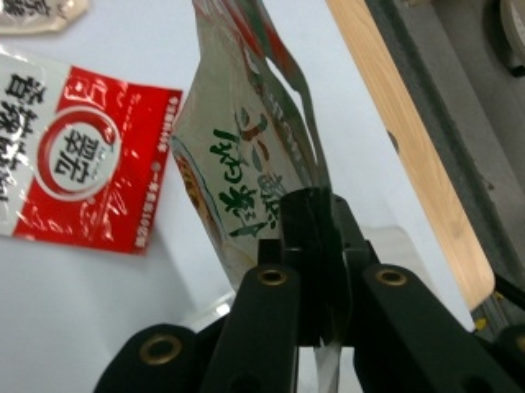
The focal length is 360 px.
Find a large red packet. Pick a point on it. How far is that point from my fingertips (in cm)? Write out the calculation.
Where the fingertips would meet: pixel (306, 216), depth ≈ 11.2 cm
Large red packet: pixel (50, 133), depth ≈ 29.9 cm
Ahead = object depth - fingertip depth = 29.9 - 11.2 = 18.7 cm
Right of the fingertips ≈ -20.2 cm
Down from the fingertips ≈ -6.0 cm
Total distance = √(ahead² + right² + down²) = √(18.7² + (-20.2)² + (-6.0)²) = 28.2 cm
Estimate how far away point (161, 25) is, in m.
0.361
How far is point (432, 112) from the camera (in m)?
1.378
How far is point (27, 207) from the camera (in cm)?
28.1
